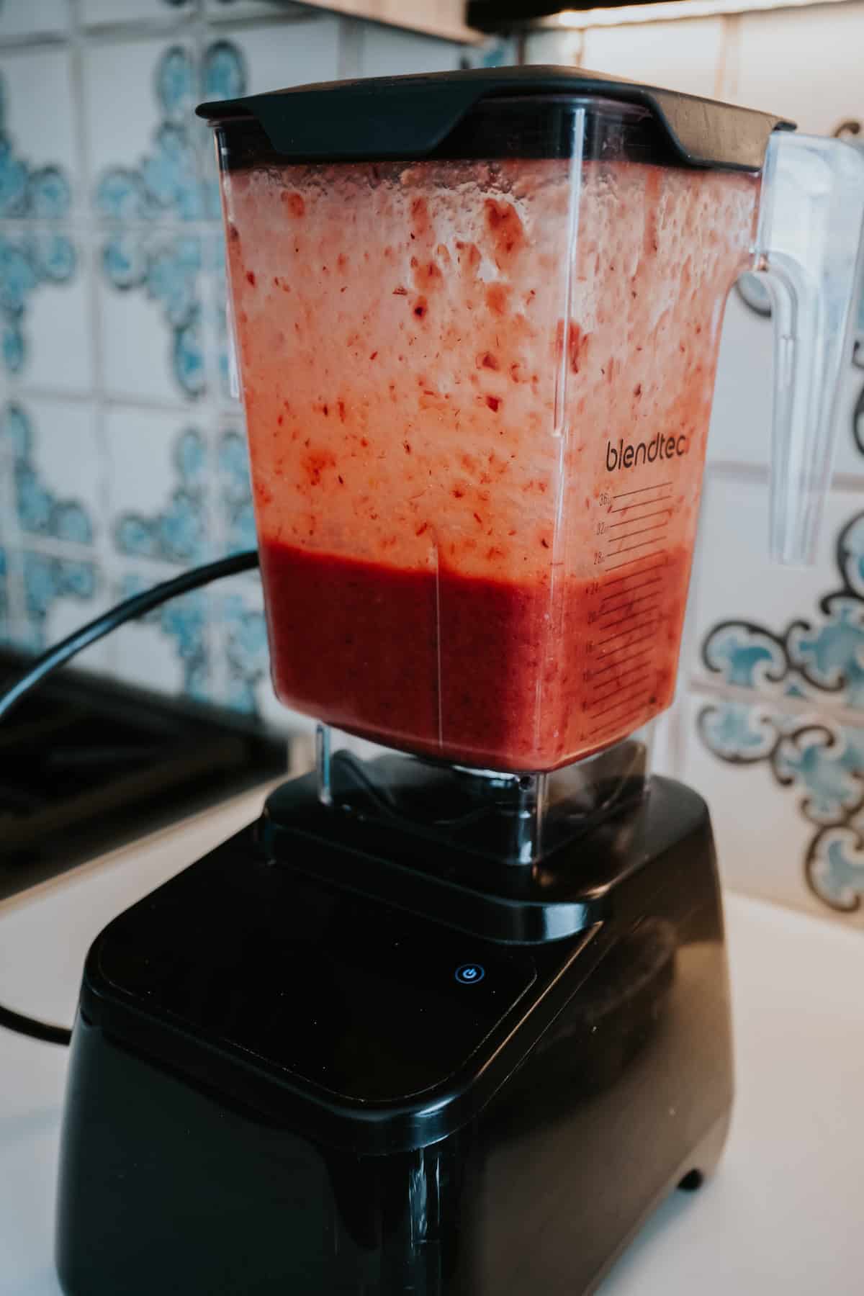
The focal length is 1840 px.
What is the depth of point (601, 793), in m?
0.655
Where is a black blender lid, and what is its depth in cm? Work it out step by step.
Position in the image: (451, 97)
Edges: (202, 113), (793, 123)
Size in pixels = sqrt((793 - 202)**2 + (123 - 113)**2) = 591 px
Physical size ~ 17.5 cm
Distance = focal length * physical size / size in pixels = 1840 * 17.5 / 591 = 54.5 cm
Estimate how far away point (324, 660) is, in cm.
63.4
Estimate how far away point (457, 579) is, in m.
0.587
